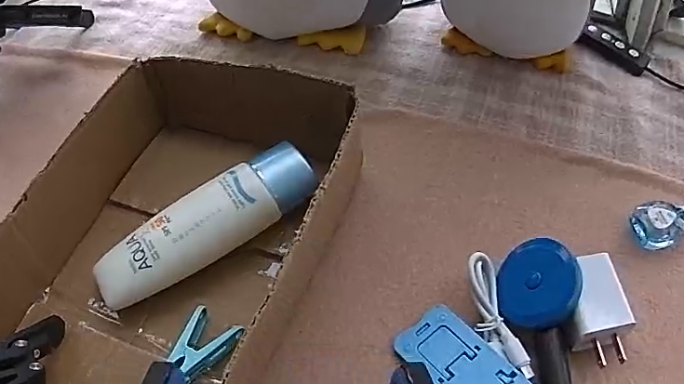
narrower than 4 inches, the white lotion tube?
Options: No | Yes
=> Yes
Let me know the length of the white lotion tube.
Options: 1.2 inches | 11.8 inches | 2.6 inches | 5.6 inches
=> 5.6 inches
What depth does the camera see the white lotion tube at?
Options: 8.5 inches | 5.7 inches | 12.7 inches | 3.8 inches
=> 12.7 inches
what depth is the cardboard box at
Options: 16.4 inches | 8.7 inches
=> 16.4 inches
